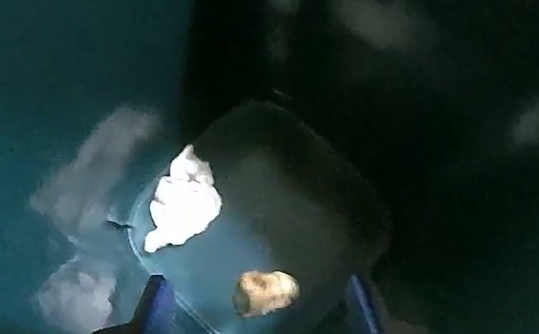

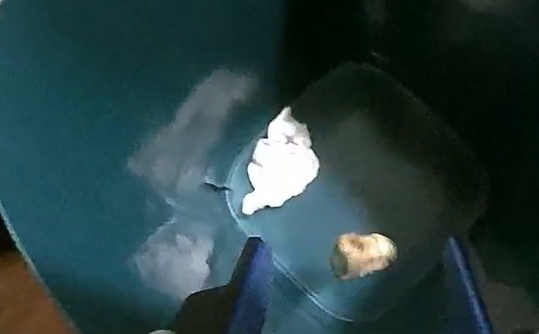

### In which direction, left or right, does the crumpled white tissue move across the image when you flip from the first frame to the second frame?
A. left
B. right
B.

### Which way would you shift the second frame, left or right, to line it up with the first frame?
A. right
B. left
B.

